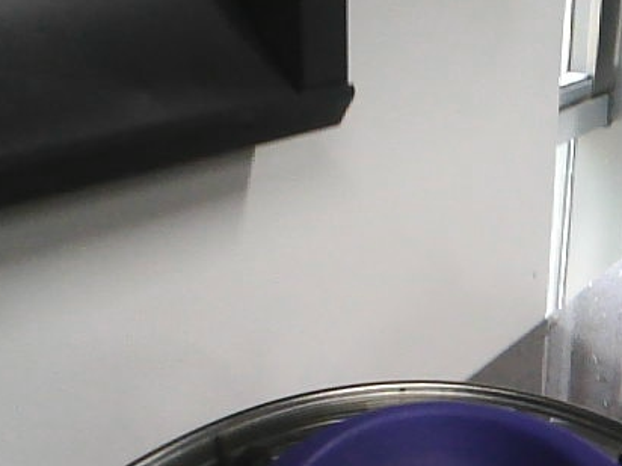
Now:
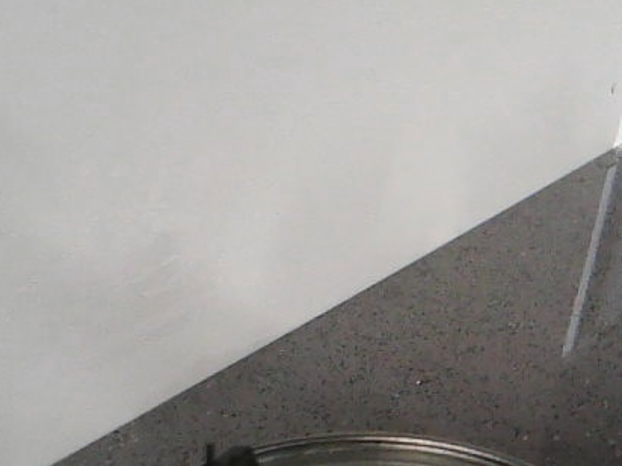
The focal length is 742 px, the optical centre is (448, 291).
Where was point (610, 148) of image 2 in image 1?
[544, 318]
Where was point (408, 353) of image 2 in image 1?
out of view
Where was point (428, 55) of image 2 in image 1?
[363, 296]
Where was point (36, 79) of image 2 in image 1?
[55, 400]
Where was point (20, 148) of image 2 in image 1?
[43, 452]
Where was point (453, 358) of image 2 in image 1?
out of view
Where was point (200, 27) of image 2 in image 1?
[176, 330]
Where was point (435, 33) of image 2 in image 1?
[367, 279]
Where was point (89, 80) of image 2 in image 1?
[94, 390]
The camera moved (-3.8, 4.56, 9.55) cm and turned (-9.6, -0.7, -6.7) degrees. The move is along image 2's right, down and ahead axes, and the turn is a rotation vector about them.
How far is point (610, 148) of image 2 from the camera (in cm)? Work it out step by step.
In image 1: (544, 318)
Lens distortion: small
Without the rotation = (544, 318) rotated by (9.6, 0.7, 6.7) degrees = (557, 205)
Shift in y = 205 − 148 = 57 px
Pixels from centre = 205 − 291 = -86 px
Depth = (focal length × move down − pixels from centre × move ahead) / shift = (742 × 4.56 − (-86) × 9.55) / 57 = (3383.52 − (-821.3)) / 57 = 4204.82 / 57 = 73.8 cm
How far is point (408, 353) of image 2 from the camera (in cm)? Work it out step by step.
In image 1: out of view, so can't triangulate
Estimated depth ≈ 45.1 cm
